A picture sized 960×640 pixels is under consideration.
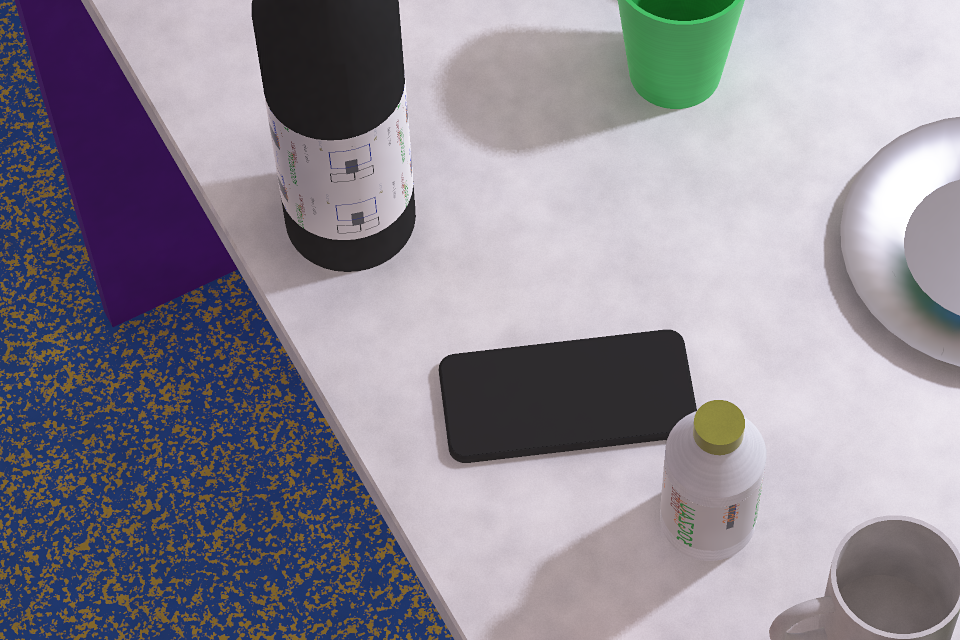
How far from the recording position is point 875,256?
5.642 feet

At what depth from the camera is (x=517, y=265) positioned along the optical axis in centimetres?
173.5

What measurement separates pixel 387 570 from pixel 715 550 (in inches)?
34.54

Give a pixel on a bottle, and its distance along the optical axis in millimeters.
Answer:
[712, 482], 1544 millimeters

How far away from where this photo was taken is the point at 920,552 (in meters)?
1.57

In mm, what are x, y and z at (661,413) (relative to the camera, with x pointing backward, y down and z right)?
(-1668, 60, 116)

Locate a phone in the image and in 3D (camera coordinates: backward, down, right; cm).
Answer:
[565, 395], at (-167.6, 4.8, 5.5)

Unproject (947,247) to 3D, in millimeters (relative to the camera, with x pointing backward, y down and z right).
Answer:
(-1730, -48, 309)

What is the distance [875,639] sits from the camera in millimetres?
1516

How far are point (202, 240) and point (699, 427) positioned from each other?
3.623 feet

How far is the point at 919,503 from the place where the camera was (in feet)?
5.38

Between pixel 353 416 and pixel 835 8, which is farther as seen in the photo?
pixel 835 8

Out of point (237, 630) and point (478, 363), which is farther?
point (237, 630)

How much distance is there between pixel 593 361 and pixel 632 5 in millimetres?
233

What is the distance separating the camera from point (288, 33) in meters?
1.53

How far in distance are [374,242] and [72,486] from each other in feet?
2.89

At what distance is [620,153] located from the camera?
177.8cm

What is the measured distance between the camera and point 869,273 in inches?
67.39

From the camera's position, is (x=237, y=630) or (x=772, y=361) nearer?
(x=772, y=361)
